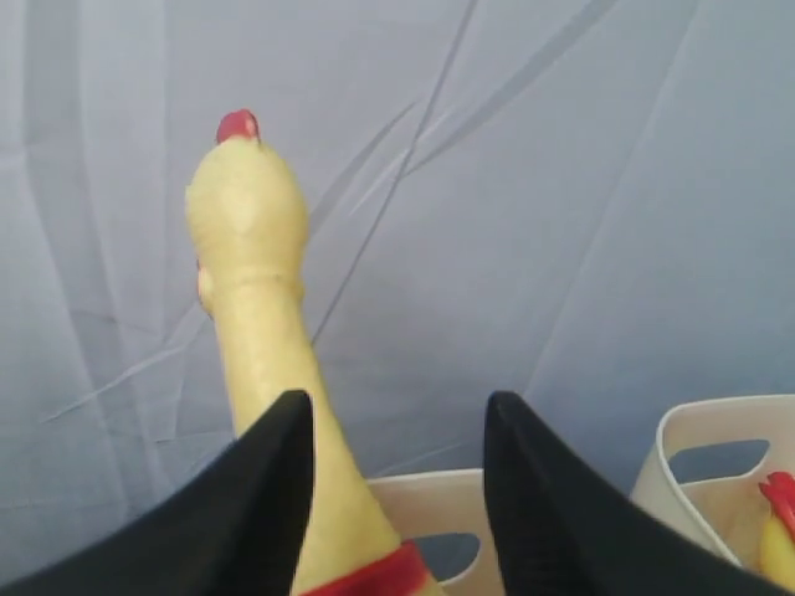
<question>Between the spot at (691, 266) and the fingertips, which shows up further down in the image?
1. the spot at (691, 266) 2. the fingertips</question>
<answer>2.</answer>
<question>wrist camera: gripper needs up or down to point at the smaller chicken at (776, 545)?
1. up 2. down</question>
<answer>2.</answer>
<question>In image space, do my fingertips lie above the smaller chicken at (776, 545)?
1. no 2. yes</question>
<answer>2.</answer>
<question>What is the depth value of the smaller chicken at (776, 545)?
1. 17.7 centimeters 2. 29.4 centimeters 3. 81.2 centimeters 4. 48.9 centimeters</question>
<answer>2.</answer>
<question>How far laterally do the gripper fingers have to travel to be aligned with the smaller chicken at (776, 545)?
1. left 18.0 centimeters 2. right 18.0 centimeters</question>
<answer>2.</answer>
